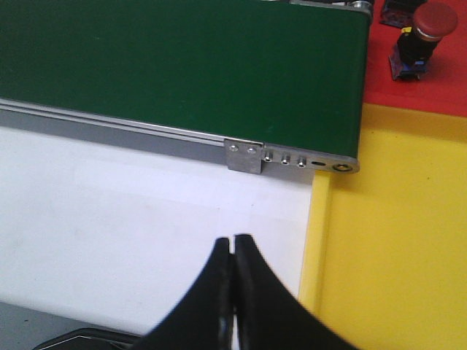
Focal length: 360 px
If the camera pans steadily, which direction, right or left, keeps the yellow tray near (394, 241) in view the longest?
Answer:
right
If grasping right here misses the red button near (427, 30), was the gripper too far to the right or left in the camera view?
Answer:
left
